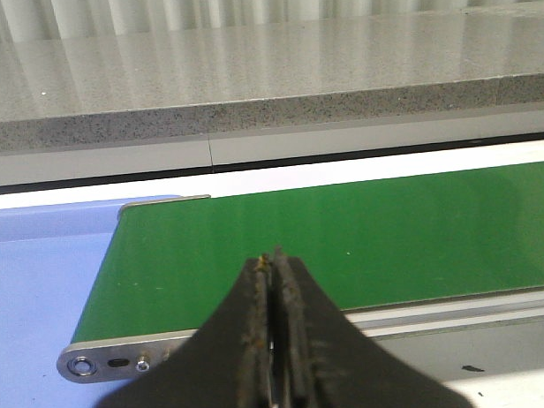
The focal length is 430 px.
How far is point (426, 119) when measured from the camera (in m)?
0.559

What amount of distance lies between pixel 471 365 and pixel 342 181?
26.2 centimetres

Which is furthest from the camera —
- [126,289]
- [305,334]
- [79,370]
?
[126,289]

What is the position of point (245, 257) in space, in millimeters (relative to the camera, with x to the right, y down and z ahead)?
(-18, 36, 297)

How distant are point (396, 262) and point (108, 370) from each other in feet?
0.599

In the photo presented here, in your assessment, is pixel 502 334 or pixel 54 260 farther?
pixel 54 260

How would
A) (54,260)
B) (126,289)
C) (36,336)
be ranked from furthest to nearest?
(54,260) > (36,336) > (126,289)

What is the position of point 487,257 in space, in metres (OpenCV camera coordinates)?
(0.137, 0.034, 0.283)

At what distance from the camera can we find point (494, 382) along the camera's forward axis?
0.944 feet

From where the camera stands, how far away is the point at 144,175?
0.562 metres

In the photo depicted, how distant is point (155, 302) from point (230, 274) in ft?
0.159

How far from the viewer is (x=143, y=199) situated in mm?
452

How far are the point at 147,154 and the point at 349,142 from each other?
259 millimetres

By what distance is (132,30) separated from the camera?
3.356 ft

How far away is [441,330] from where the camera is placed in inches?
10.29

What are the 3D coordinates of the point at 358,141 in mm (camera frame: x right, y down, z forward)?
(114, -82, 568)

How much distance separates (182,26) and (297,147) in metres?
0.635

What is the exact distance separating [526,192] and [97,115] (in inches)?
17.56

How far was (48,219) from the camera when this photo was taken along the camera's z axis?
44.5 cm

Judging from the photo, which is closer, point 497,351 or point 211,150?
point 497,351

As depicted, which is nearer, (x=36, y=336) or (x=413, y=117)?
(x=36, y=336)

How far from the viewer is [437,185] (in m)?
0.363

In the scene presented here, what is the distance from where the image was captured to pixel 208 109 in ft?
1.699
